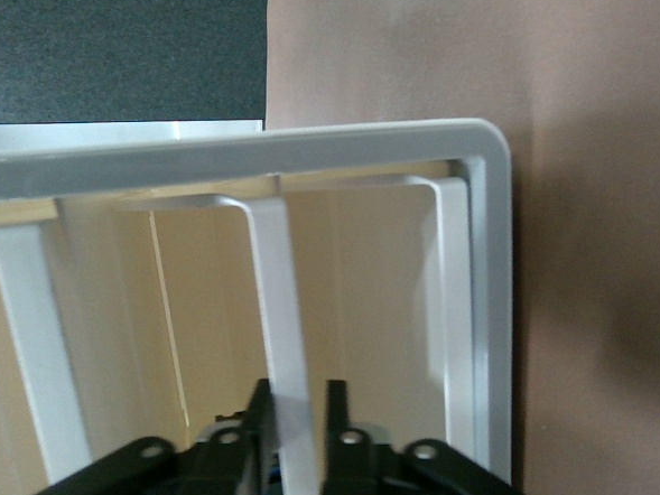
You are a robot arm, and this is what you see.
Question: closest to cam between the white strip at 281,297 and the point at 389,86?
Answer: the white strip at 281,297

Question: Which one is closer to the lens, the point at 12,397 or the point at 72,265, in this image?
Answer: the point at 72,265

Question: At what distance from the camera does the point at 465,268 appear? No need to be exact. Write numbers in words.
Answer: sixteen centimetres

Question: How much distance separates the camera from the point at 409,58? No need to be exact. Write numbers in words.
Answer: twenty-three centimetres

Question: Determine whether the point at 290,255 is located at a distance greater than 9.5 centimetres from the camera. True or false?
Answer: true

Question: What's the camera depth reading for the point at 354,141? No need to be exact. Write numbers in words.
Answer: thirteen centimetres

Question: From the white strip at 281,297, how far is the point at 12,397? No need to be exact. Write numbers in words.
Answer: seventeen centimetres

